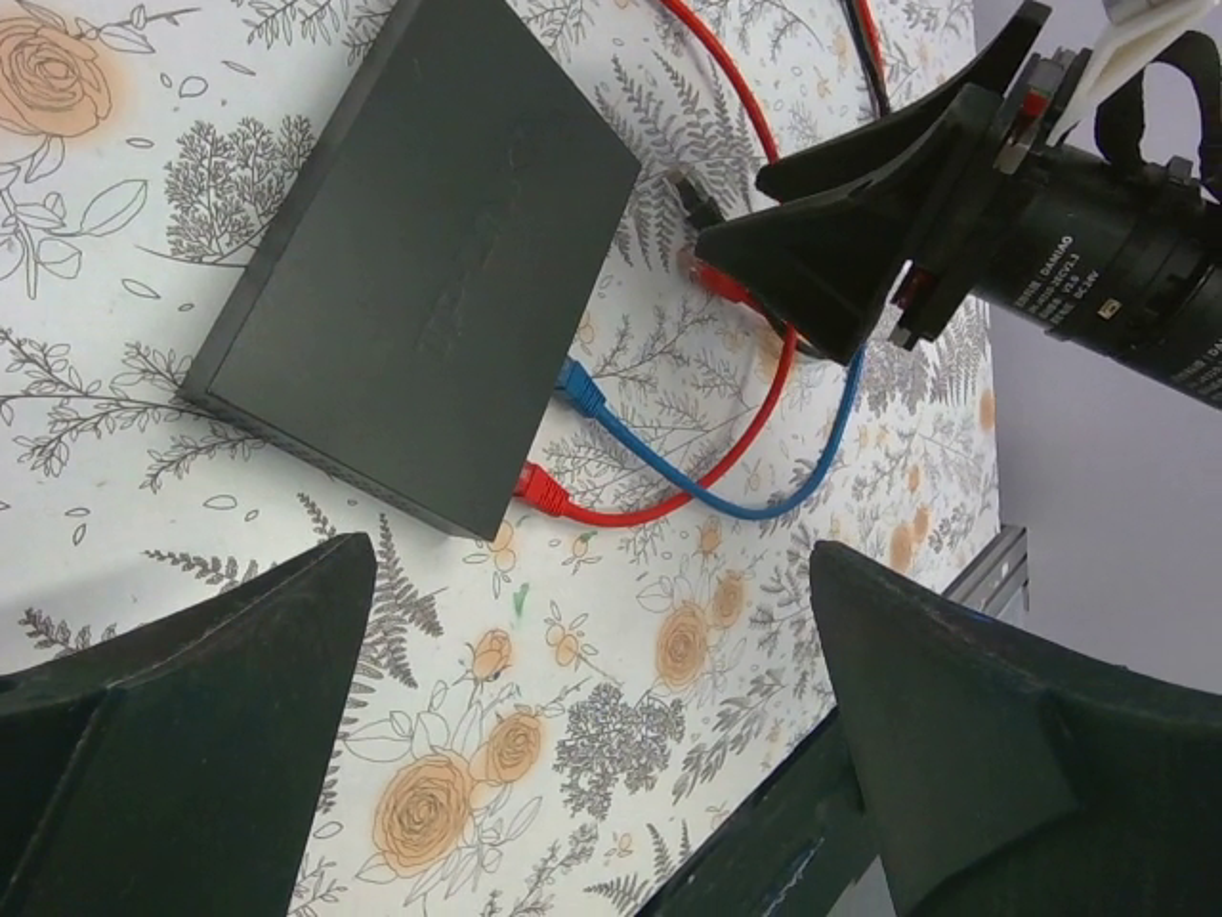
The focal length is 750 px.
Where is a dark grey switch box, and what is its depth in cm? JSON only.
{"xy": [388, 342], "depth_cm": 21.5}
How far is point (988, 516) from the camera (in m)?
0.692
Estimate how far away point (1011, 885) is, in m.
0.078
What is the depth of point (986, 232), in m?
0.236
